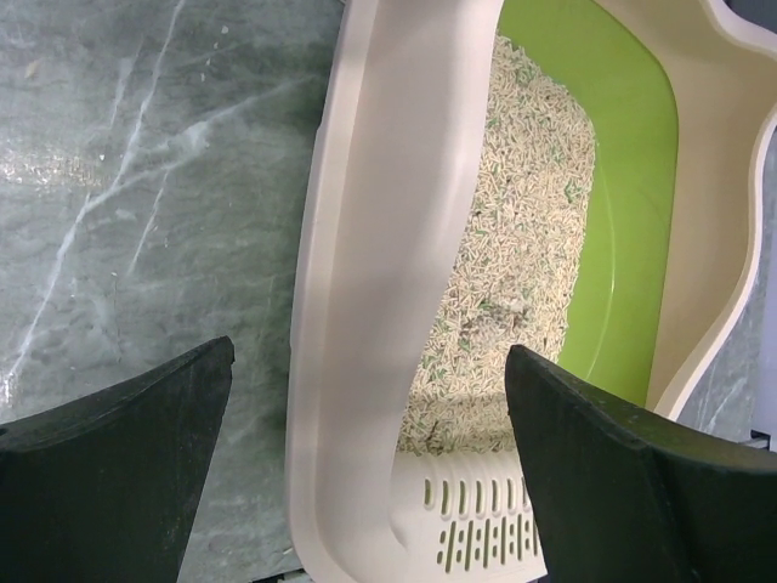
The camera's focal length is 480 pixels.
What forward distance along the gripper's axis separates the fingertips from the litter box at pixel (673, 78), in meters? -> 0.245 m.
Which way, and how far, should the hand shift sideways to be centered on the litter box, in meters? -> 0.201 m right.
